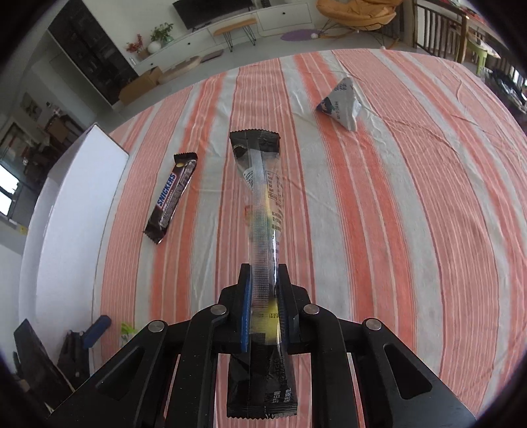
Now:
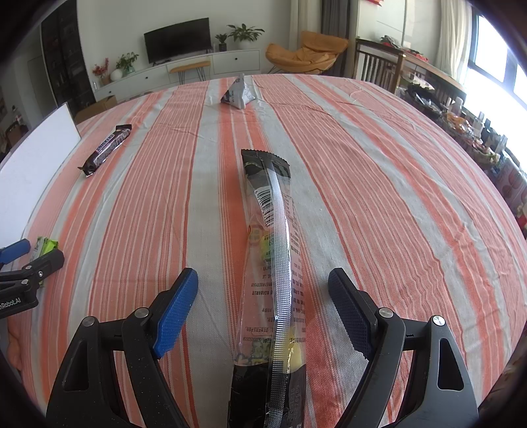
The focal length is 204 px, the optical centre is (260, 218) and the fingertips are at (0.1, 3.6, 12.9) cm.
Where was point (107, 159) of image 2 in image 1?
[177, 214]
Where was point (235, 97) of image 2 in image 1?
[342, 113]
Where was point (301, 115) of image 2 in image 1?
[427, 153]
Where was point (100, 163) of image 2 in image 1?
[169, 221]
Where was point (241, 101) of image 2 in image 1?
[351, 120]
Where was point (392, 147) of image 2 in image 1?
[507, 214]
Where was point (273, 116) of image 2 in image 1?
[397, 154]
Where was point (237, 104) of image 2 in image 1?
[345, 122]
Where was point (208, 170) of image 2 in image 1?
[335, 277]
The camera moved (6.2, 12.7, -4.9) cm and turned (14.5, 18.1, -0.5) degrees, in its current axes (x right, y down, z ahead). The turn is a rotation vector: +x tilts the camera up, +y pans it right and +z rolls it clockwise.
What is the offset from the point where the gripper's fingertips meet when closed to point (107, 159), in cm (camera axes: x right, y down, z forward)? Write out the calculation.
Match in image 1: (177, 214)
Lens distortion: too large to triangulate
Depth ≈ 22.0 cm
Right of the camera ≈ -21.6 cm
Down from the camera ≈ -8.3 cm
From the fingertips = (right, down, depth) − fingertips = (-21.6, -8.3, 22.0) − (0.1, 3.6, 12.9) = (-21.7, -11.9, 9.1) cm
Would the fingertips close on that exact spot? no
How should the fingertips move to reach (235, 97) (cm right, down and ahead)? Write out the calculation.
Match in image 1: (342, 113)
Lens distortion: too large to triangulate
Depth ≈ 27.4 cm
Right of the camera ≈ -3.8 cm
Down from the camera ≈ -18.7 cm
From the fingertips = (right, down, depth) − fingertips = (-3.8, -18.7, 27.4) − (0.1, 3.6, 12.9) = (-3.9, -22.3, 14.5) cm
Would the fingertips close on that exact spot? no
